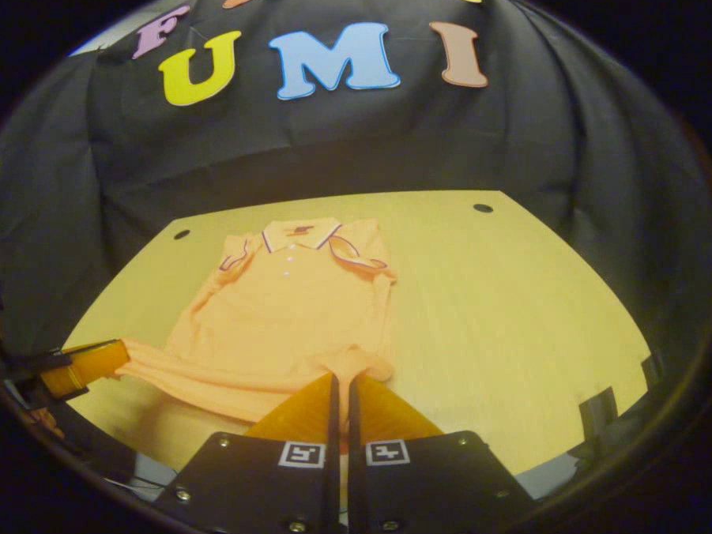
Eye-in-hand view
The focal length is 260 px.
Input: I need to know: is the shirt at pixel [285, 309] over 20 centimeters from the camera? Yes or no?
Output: yes
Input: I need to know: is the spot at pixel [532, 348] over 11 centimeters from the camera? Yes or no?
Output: yes
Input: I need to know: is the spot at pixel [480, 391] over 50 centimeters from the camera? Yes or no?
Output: no
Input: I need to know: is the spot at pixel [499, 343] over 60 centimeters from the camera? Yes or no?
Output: no
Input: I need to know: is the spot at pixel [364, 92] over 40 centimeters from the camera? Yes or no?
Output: yes
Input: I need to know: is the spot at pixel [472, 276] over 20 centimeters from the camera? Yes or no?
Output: yes
